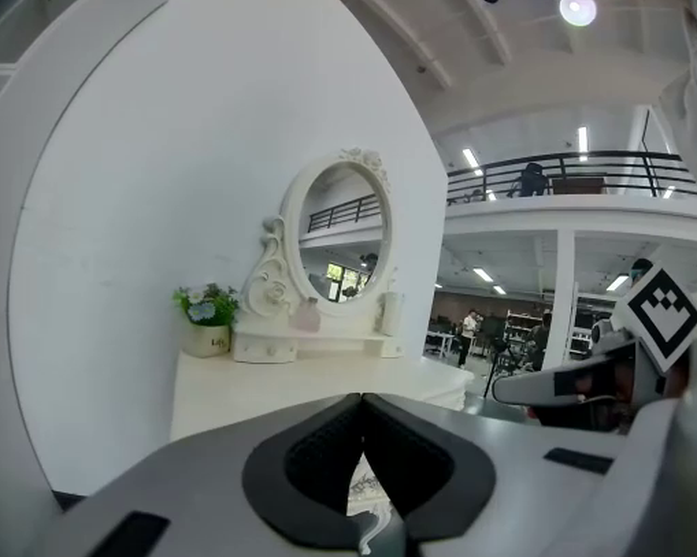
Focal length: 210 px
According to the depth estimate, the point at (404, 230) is 40.2 inches from the camera.
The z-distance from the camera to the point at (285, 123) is 24.6 inches.
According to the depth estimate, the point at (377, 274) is 36.7 inches from the camera.
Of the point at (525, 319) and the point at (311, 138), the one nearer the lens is the point at (311, 138).
